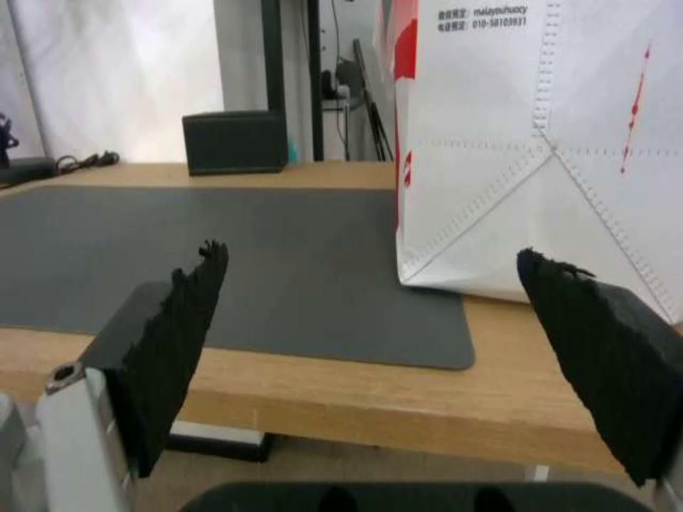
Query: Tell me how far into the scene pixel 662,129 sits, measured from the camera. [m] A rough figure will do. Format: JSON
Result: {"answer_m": 0.22}
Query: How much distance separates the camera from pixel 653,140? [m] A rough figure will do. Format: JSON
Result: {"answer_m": 0.23}
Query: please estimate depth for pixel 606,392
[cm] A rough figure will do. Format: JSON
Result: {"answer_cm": 9}
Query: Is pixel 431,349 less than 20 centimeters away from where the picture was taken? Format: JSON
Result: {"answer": false}
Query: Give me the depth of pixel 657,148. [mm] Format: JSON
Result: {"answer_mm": 225}
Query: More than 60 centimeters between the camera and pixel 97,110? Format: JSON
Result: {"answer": true}
